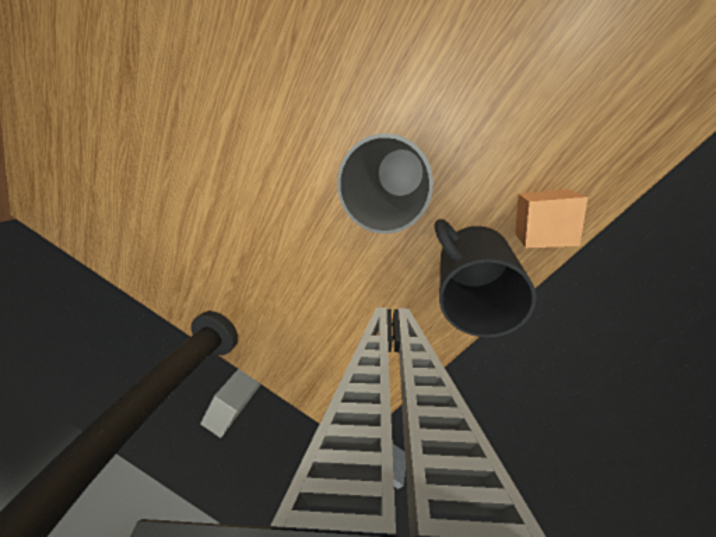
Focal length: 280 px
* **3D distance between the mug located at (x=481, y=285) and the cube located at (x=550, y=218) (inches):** 4.6
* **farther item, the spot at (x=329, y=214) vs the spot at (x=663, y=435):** spot at (x=663, y=435)
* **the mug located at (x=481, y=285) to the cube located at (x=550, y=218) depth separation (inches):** 3.5
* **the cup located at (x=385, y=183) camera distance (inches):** 13.8
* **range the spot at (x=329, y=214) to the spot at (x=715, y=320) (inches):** 66.7
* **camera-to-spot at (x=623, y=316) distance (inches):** 48.8
